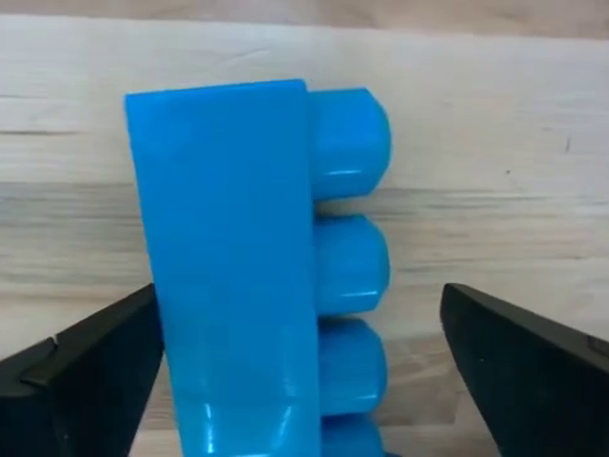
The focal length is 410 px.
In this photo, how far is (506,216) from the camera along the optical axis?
0.440ft

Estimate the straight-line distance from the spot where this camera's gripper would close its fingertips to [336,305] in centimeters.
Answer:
1.2

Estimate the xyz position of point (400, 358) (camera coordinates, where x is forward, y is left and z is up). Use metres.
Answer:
(0.144, -0.033, -0.045)

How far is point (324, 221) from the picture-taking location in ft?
0.339

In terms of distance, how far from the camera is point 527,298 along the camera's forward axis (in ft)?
0.472

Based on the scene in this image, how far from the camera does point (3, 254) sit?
116 millimetres

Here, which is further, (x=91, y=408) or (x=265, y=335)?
(x=265, y=335)

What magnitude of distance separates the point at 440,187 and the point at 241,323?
0.245ft

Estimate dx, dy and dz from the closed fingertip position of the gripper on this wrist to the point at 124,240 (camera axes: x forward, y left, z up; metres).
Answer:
(0.010, 0.056, 0.016)

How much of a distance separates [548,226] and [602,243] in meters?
0.020

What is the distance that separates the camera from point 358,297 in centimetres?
9.9

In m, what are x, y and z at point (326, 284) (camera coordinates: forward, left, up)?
(0.096, -0.005, -0.013)

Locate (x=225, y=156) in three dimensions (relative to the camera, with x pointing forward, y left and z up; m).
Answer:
(0.082, 0.016, 0.014)

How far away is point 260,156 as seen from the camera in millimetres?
83

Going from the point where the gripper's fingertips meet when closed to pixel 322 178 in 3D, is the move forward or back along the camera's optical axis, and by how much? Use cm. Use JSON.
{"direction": "back", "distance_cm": 1.9}

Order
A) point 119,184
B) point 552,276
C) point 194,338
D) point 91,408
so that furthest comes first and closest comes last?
point 552,276
point 119,184
point 194,338
point 91,408

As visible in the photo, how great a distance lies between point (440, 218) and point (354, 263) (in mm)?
47

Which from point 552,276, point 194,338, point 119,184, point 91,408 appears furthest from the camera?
point 552,276

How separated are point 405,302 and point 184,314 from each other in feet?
0.253

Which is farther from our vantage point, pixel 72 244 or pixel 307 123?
pixel 72 244

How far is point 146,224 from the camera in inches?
3.30

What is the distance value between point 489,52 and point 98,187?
0.386 ft

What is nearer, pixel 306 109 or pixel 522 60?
pixel 306 109

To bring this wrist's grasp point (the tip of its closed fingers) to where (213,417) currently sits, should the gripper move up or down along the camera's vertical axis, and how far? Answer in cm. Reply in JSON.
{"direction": "down", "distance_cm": 2.5}

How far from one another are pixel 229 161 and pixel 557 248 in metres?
0.115

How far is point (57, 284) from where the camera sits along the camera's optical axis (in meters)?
0.121

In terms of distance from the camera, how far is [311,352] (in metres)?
0.096
